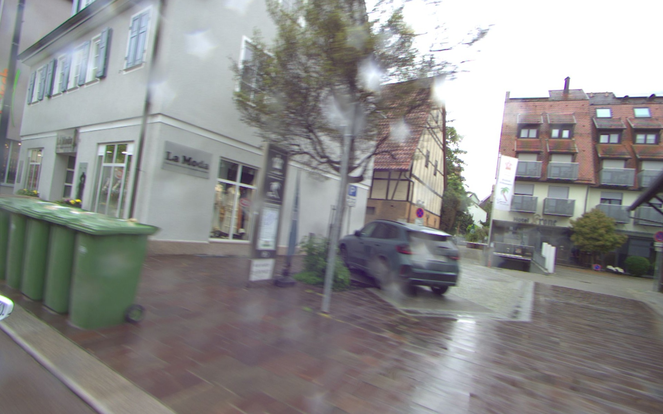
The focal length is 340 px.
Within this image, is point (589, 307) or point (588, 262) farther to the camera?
point (588, 262)

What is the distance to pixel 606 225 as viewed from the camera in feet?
81.9

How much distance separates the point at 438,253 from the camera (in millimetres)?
7575

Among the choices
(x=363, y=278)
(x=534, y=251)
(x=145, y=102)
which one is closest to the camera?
(x=145, y=102)

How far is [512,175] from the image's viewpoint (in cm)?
2596

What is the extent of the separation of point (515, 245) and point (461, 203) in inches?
252

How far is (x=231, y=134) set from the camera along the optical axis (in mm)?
9075

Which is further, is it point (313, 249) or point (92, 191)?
point (92, 191)

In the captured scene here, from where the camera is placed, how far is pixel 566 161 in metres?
28.5

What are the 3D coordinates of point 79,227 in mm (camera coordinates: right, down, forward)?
(-2577, 105, 3466)

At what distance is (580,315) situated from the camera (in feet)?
27.7

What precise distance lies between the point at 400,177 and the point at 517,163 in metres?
12.1

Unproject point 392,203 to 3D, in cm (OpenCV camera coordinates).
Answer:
(346, -70, 1981)

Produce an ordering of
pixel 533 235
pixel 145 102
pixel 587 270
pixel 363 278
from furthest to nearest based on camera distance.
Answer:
1. pixel 533 235
2. pixel 587 270
3. pixel 363 278
4. pixel 145 102

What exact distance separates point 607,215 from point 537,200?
5145 mm

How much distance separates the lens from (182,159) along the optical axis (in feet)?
26.5

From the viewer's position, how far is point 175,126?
7913 mm

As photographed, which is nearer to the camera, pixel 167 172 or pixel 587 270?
pixel 167 172

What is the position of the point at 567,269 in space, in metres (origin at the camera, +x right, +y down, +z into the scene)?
(17.55, 3.84, 25.48)

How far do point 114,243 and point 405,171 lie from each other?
16.1 meters

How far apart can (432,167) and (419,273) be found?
17711 millimetres

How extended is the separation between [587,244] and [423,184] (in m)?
14.2

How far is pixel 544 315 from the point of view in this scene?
796 centimetres
